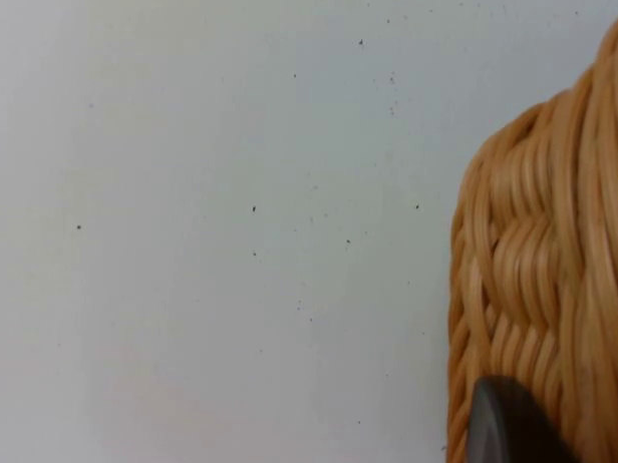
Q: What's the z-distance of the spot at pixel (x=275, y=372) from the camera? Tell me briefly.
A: Roughly 20.2 cm from the viewpoint.
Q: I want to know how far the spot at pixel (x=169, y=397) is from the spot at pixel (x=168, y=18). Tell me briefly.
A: Looks like 11.4 cm.
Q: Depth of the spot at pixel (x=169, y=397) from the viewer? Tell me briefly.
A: Approximately 18.7 cm.
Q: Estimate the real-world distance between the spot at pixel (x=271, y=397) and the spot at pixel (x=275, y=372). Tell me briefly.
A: It's about 0.8 cm.
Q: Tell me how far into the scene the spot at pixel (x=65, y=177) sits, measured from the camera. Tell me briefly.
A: 17.4 cm or so.
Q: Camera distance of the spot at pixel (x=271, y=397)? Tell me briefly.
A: I'd say 20.1 cm.
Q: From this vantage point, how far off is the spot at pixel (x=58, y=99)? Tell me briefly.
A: I'd say 17.3 cm.
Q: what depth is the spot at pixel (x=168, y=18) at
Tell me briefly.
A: Roughly 18.6 cm from the viewpoint.
